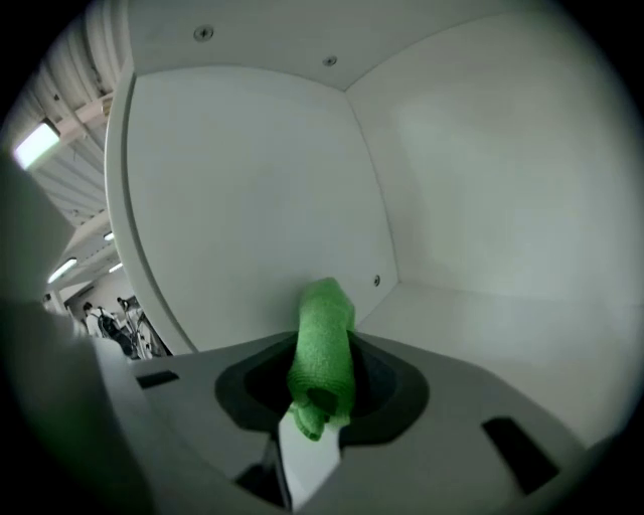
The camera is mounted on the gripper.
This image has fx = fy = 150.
Question: distance from camera to the point at column 218, row 199?
1: 776 mm
2: 85 mm
3: 178 mm
4: 371 mm
Answer: 2

Question: is the point at column 305, row 153 behind the point at column 190, row 244 depth-wise
1: Yes
2: No
Answer: 1

Question: If I'm looking through this camera, how far away is the point at column 251, row 253?
1: 181 mm
2: 55 mm
3: 100 mm
4: 328 mm
Answer: 3

Question: Depth estimate for the point at column 435, row 185, please.
1: 251 mm
2: 145 mm
3: 84 mm
Answer: 2

Question: Of the point at column 448, row 213 and the point at column 218, row 190, which one is farther from the camera?
1: the point at column 218, row 190
2: the point at column 448, row 213
Answer: 2

Question: The point at column 435, row 185 and the point at column 305, row 153: distance?
1: 150 mm
2: 247 mm
Answer: 1

Question: What's the spatial distance between the point at column 251, row 253 and the point at column 190, row 244?
1: 68 mm
2: 40 mm
3: 23 mm
4: 14 mm
Answer: 2

